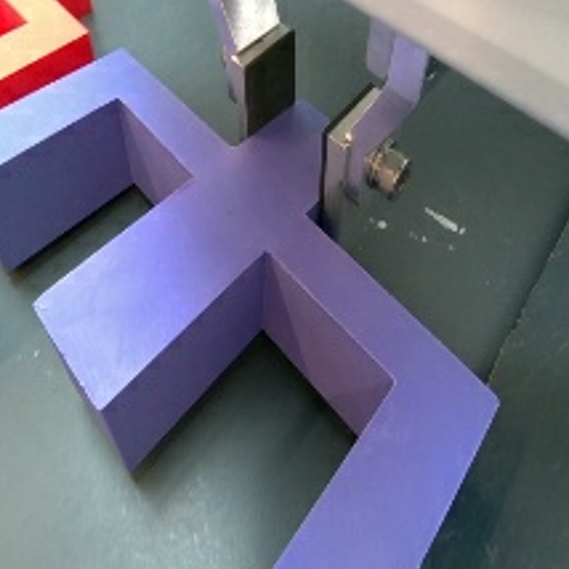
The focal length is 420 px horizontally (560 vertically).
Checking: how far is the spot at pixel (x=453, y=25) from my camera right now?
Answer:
The spot at pixel (x=453, y=25) sits about 68 millimeters away.
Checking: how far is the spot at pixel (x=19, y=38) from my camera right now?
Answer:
The spot at pixel (x=19, y=38) sits about 160 millimeters away.
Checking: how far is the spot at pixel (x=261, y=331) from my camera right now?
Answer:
The spot at pixel (x=261, y=331) sits about 145 millimeters away.
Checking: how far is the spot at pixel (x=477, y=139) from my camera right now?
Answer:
The spot at pixel (x=477, y=139) sits about 204 millimeters away.
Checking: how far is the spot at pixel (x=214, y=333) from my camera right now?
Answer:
The spot at pixel (x=214, y=333) sits about 119 millimeters away.
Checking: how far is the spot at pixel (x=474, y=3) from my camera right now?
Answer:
The spot at pixel (x=474, y=3) sits about 64 millimeters away.
